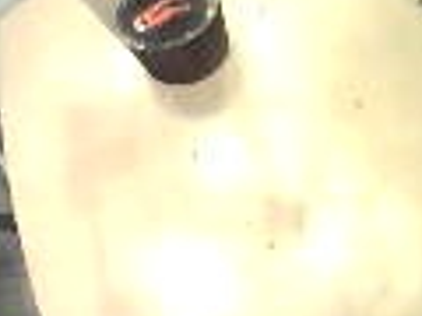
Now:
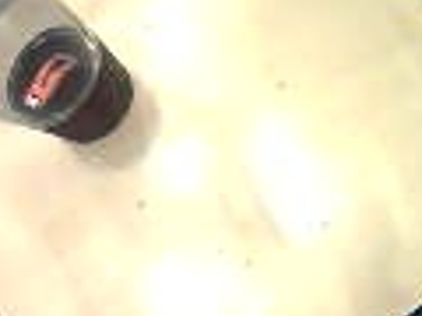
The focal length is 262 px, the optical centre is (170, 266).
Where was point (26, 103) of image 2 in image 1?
[133, 24]
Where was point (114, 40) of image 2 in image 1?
[226, 5]
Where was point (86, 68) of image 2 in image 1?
[199, 14]
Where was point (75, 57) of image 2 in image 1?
[191, 4]
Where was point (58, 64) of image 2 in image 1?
[174, 4]
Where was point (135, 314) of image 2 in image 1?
[146, 256]
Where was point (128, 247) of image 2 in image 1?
[165, 191]
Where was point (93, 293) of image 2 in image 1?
[115, 222]
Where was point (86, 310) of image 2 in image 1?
[101, 237]
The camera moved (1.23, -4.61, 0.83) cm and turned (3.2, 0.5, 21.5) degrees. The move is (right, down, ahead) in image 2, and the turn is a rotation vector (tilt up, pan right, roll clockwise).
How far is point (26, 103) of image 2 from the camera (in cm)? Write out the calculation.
In image 1: (133, 24)
Lens distortion: too large to triangulate
Estimated depth ≈ 17.0 cm
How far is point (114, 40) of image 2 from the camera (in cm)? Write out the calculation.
In image 1: (226, 5)
Lens distortion: too large to triangulate
Estimated depth ≈ 26.8 cm
